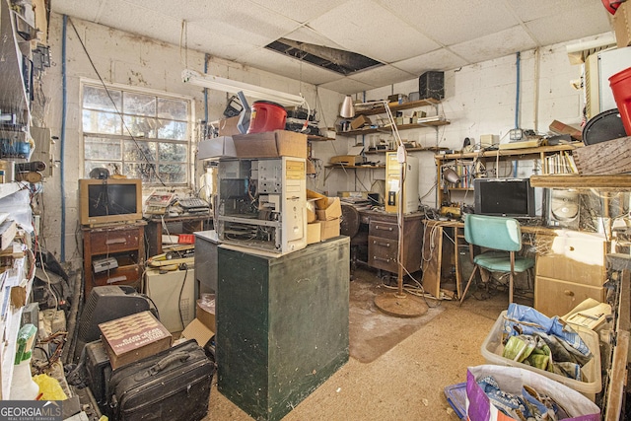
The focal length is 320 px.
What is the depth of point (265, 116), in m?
1.785
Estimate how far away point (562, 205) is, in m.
2.889
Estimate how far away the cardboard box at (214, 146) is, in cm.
186.0
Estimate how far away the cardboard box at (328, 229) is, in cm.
204.1
